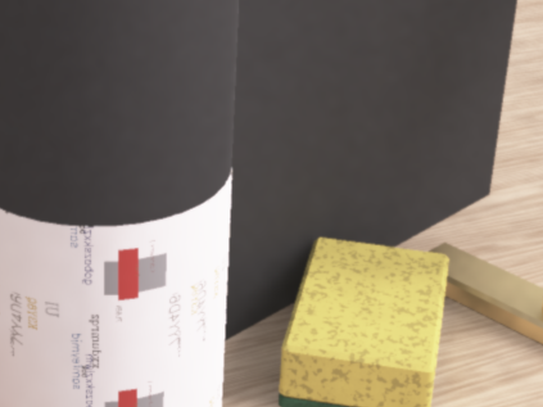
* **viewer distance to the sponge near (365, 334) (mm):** 590
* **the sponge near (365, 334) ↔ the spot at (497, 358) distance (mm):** 81
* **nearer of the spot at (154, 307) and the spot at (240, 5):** spot at (154, 307)
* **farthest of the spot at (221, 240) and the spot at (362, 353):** spot at (362, 353)
